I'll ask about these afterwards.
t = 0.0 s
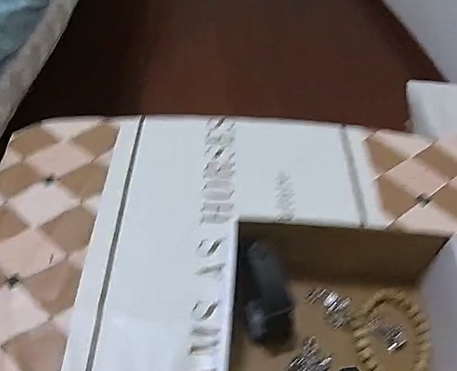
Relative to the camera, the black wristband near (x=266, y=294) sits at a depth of 282 mm.
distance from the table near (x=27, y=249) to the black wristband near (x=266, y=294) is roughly 221 mm
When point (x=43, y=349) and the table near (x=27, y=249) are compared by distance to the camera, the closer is point (x=43, y=349).
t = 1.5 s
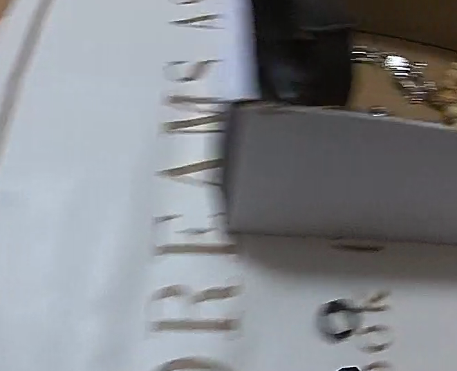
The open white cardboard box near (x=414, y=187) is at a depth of 116 mm.
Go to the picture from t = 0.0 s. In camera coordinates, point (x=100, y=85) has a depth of 1274 mm.
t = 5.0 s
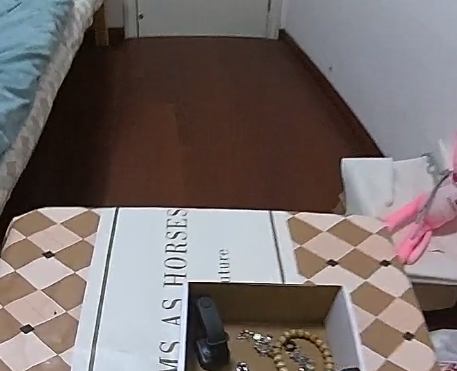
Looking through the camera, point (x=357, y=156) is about 1644 mm away.
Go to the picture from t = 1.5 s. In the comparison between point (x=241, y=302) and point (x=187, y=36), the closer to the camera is point (x=241, y=302).
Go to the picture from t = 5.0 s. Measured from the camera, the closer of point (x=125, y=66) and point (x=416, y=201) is point (x=416, y=201).
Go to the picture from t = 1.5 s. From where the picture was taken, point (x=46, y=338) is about 127 mm away.
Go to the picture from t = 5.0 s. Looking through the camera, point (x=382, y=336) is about 485 mm away.
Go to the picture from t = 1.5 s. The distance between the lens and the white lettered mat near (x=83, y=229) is 148 mm.
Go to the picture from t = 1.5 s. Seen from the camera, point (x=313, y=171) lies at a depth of 110 mm.
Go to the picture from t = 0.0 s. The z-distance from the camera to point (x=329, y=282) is 344 mm.
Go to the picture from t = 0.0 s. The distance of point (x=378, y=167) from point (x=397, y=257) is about 145 mm.
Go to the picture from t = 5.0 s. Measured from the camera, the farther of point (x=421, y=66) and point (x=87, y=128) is point (x=87, y=128).
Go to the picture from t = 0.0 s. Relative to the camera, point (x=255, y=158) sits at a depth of 440 mm.
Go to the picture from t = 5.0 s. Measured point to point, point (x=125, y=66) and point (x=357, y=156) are 1244 mm apart.
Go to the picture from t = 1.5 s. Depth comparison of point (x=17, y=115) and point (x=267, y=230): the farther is point (x=17, y=115).
